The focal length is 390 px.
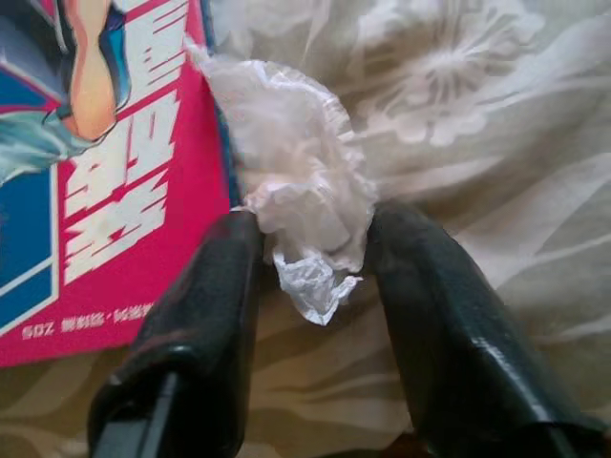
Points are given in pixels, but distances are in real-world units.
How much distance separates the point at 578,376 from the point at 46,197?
0.491 ft

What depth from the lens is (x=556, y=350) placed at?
0.309 ft

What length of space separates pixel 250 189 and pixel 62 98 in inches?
2.55

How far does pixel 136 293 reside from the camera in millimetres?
98

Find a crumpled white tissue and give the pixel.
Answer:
(297, 182)

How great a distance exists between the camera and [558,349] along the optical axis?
0.09 meters

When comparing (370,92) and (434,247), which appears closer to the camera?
(434,247)

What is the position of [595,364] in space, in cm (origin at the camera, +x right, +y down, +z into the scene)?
(7.2, 3.4, 9.3)

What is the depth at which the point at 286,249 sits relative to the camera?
101 millimetres

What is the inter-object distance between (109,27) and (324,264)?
3.95 inches

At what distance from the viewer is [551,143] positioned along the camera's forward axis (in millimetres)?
101

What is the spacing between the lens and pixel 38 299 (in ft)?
0.33

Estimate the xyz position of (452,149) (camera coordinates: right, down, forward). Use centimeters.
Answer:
(4.0, -2.1, 10.3)

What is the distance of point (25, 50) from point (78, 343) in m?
0.09

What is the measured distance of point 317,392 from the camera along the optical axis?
0.10 meters

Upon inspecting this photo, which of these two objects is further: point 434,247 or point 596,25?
point 596,25

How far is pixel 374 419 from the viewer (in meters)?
0.10
